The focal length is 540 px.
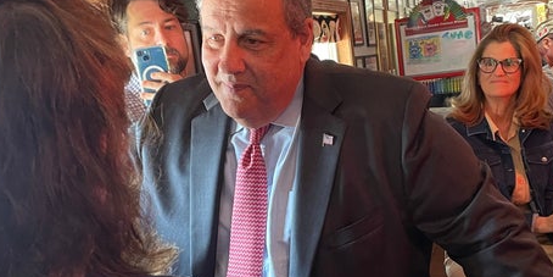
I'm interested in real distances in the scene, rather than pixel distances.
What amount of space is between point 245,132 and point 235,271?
0.31 meters

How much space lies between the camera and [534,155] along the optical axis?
2.27 m

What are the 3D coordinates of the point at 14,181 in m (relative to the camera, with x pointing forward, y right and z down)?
(0.56, -0.28, 0.05)

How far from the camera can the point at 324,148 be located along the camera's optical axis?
118 cm

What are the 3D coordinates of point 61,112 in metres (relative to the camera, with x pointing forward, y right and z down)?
(0.58, -0.24, -0.03)

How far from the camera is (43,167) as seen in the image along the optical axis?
57cm

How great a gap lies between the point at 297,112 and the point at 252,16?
258 mm

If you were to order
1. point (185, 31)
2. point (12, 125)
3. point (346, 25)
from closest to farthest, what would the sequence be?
point (12, 125)
point (185, 31)
point (346, 25)

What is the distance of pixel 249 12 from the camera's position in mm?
1113

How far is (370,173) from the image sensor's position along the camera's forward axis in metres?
1.16

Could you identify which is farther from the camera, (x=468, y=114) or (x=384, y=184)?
(x=468, y=114)

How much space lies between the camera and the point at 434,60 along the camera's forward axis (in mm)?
5457

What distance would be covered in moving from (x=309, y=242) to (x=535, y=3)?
56.3 ft

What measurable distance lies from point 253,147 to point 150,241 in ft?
1.74

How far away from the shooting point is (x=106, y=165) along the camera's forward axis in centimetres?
63

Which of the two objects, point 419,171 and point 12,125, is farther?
point 419,171

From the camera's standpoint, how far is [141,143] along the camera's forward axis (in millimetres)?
1334

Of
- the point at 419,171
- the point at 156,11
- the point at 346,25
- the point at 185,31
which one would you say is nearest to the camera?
the point at 419,171

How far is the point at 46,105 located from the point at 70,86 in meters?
0.03

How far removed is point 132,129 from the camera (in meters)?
0.78

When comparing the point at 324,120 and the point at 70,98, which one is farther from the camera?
the point at 324,120

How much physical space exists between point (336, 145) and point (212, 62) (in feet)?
1.06

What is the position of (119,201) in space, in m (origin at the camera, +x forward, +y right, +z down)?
(0.65, -0.19, 0.08)
